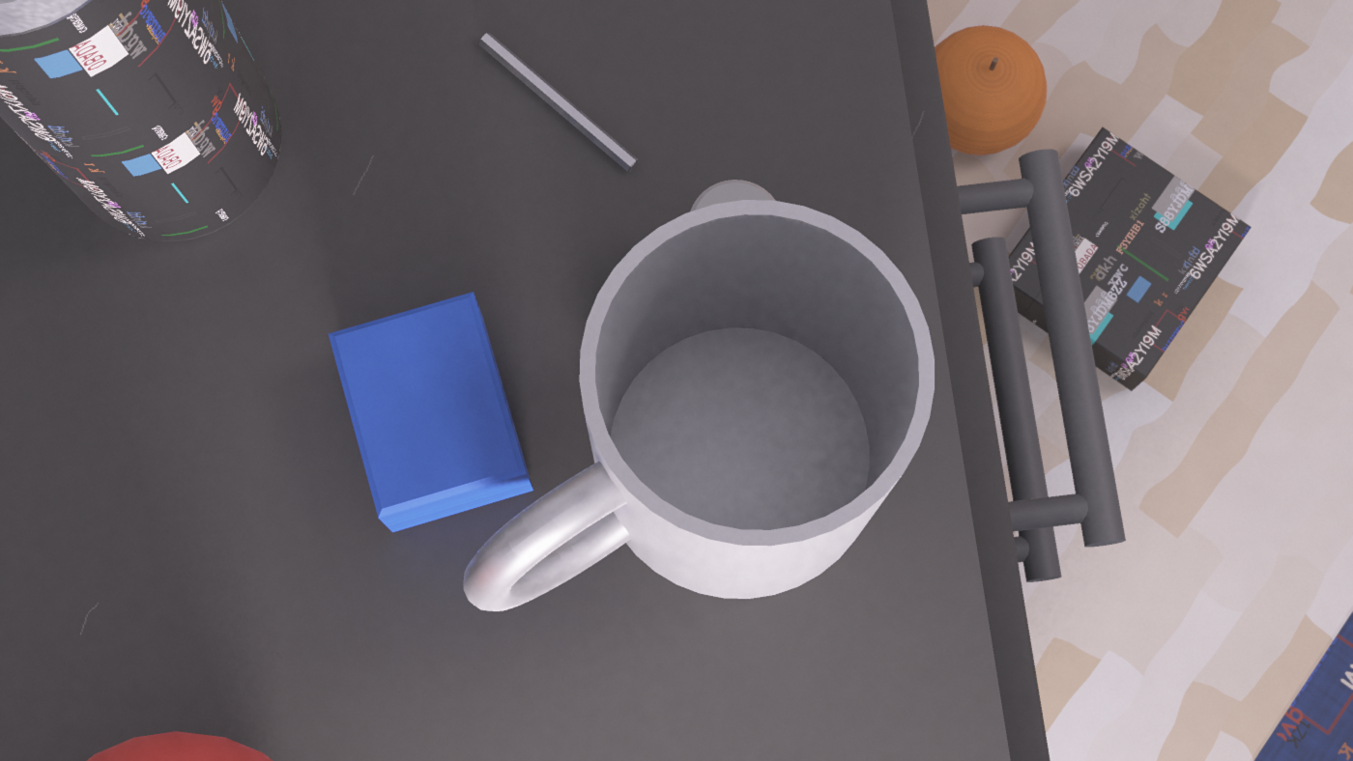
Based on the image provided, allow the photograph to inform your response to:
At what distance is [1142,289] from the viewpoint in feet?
2.840

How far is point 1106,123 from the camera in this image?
2.998 ft

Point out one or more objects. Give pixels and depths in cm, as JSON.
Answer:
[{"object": "box", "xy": [1133, 255], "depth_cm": 86.9}]

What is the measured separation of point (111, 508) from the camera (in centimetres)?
44.7

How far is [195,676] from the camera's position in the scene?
1.440 ft

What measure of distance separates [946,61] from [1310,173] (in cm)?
19.2

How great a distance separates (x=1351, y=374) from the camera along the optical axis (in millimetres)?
887

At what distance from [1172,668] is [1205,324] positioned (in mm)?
164

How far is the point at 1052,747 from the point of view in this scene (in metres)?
0.848

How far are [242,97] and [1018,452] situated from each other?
26.9 centimetres

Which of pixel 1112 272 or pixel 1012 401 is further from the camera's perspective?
pixel 1112 272

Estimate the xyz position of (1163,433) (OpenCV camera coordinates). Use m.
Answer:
(0.228, 0.025, 0.880)

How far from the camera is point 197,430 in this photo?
1.482ft

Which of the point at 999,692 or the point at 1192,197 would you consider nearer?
the point at 999,692

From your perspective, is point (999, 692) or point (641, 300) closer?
point (641, 300)

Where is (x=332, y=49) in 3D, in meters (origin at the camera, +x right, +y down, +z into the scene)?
(-0.086, -0.083, 0.473)

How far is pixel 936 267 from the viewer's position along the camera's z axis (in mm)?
475

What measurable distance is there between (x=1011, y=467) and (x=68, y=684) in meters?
0.285
